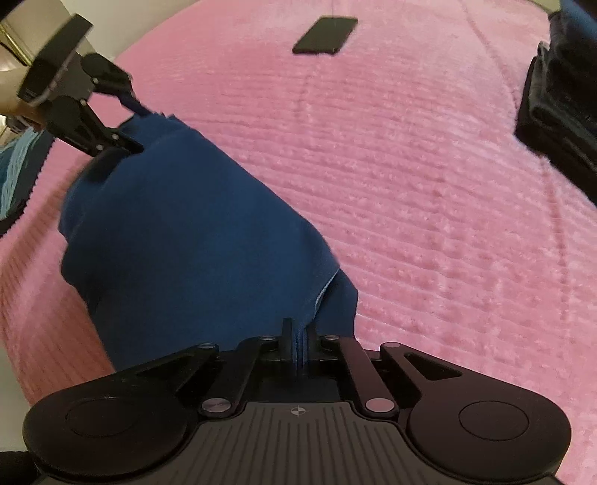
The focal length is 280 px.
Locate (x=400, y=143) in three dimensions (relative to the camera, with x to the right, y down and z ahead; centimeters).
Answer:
(11.8, -13.6, 29.4)

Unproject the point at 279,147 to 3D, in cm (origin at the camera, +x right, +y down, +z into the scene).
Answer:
(-2.7, -13.6, 32.3)

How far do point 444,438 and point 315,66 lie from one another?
1.600 ft

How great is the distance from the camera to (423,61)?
350 millimetres

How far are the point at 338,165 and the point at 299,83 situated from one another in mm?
186

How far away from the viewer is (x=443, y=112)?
0.303 metres

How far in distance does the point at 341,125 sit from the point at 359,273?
195 millimetres

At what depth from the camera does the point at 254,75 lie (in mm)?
398

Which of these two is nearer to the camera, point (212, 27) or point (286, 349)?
point (286, 349)

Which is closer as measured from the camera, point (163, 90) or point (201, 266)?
point (201, 266)

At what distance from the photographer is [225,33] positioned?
19.74 inches

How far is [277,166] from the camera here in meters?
0.312

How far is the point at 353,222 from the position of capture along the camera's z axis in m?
0.267

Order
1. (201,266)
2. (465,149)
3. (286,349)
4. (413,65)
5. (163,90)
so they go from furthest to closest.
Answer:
(163,90) → (413,65) → (465,149) → (201,266) → (286,349)

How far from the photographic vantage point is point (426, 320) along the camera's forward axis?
0.722 ft

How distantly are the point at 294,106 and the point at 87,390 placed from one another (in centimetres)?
39.0

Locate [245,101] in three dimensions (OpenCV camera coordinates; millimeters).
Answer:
(-85, -240, 373)

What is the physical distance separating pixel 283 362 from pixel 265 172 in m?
0.261

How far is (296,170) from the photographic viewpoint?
0.998 ft

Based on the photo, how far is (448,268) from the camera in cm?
23.2

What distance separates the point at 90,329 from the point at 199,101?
15.56 inches

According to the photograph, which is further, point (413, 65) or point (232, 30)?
point (232, 30)

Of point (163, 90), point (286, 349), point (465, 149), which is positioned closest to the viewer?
point (286, 349)
